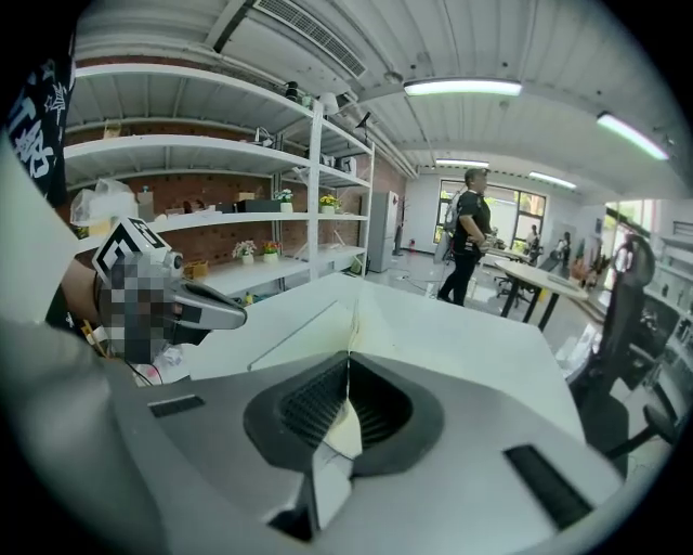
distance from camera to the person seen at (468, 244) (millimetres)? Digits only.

1416

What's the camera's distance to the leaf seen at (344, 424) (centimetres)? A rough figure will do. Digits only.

17

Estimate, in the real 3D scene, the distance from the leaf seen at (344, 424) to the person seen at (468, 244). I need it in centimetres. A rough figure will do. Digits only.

180

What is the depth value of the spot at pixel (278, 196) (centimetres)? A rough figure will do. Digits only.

112

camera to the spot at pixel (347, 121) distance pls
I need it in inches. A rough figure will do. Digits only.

77

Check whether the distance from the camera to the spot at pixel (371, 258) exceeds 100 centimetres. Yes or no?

Yes

